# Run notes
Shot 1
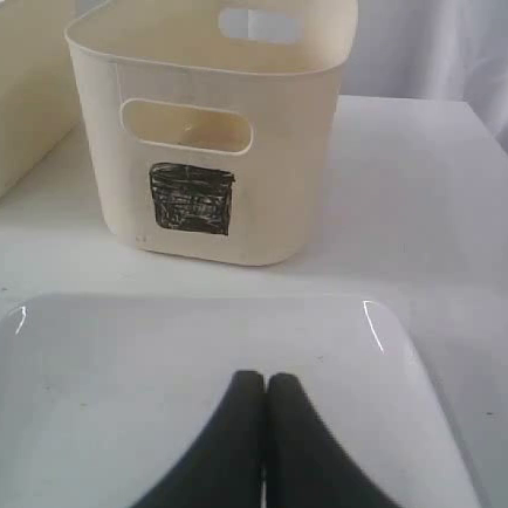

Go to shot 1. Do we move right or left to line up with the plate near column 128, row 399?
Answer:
Hmm, left.
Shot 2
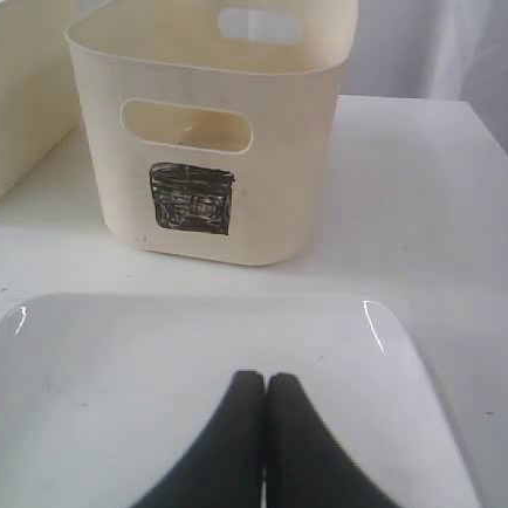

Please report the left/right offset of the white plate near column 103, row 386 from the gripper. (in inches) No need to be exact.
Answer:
Maybe 4 inches left.
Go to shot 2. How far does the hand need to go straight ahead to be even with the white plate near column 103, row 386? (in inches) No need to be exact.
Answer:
About 7 inches.
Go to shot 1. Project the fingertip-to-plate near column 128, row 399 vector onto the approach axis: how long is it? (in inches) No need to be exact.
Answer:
Something like 7 inches.
